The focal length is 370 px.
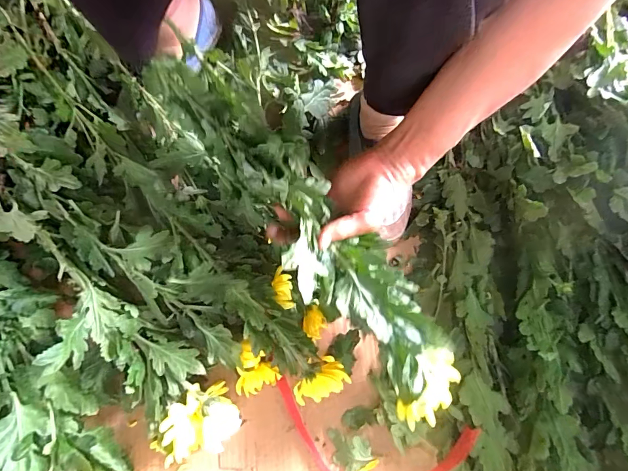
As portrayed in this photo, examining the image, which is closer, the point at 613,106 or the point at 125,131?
the point at 613,106

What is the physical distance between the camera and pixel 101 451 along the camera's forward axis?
42.2 cm

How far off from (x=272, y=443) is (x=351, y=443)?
0.316ft

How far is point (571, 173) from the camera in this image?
40.7 cm

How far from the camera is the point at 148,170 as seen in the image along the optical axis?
0.48 m

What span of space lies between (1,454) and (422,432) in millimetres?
458

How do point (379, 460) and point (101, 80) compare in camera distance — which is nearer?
point (379, 460)

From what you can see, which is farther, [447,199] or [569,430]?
[447,199]

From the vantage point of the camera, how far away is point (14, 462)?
1.262 feet

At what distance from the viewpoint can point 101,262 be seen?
0.45m

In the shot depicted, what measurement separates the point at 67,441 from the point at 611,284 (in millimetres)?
596

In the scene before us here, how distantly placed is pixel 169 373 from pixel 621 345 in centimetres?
46.2

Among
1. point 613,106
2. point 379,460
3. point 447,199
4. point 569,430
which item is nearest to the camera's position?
point 569,430

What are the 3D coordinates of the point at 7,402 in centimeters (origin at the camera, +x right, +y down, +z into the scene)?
(-33.6, 18.3, 40.7)

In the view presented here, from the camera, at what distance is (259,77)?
515 millimetres

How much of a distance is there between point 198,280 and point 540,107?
1.506 ft

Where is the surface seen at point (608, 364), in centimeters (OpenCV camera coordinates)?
(28.2, 12.4, 35.6)

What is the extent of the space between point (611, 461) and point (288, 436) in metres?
0.33

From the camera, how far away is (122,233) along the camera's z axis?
18.11 inches

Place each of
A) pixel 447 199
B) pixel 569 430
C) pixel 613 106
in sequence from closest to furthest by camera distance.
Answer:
1. pixel 569 430
2. pixel 613 106
3. pixel 447 199

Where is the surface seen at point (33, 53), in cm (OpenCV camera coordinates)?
(-40.9, -26.4, 54.1)

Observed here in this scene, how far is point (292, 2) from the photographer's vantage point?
0.52 m

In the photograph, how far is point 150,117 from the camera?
50.0 centimetres
